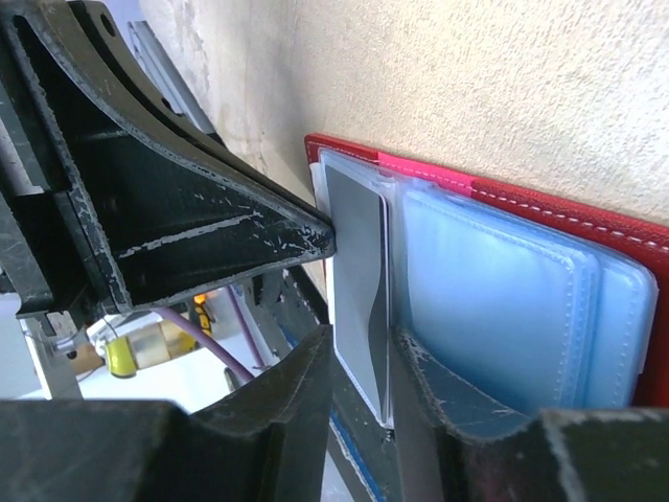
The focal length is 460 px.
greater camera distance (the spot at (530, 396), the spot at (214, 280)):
spot at (214, 280)
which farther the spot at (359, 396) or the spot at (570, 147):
spot at (359, 396)
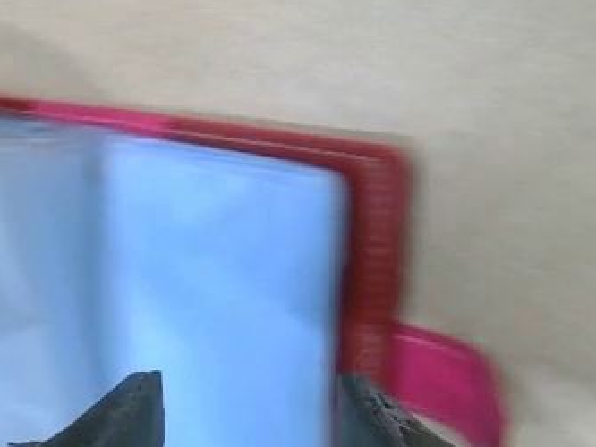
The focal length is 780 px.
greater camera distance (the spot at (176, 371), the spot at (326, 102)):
spot at (176, 371)
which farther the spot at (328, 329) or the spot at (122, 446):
spot at (328, 329)
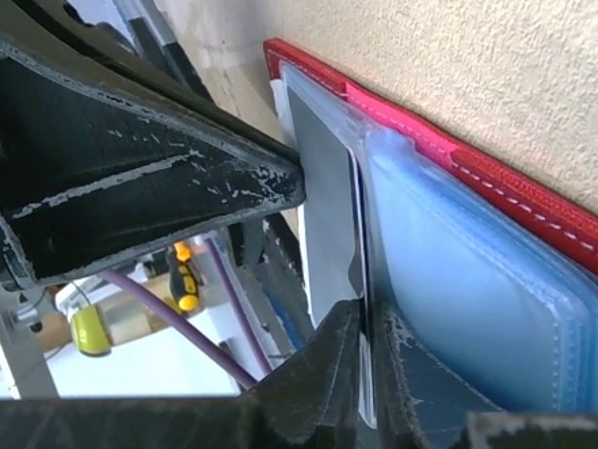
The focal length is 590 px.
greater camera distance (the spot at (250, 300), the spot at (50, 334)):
spot at (50, 334)
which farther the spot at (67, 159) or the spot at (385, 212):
spot at (67, 159)
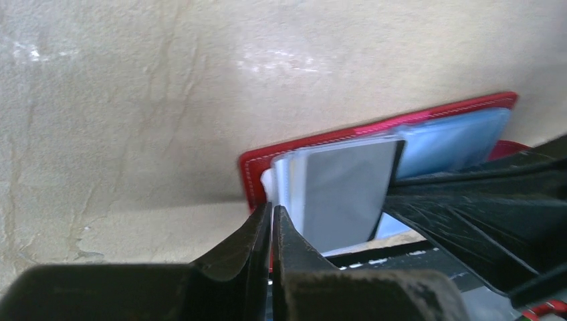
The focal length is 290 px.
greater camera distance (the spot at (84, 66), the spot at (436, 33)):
spot at (436, 33)
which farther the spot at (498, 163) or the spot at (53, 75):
spot at (498, 163)
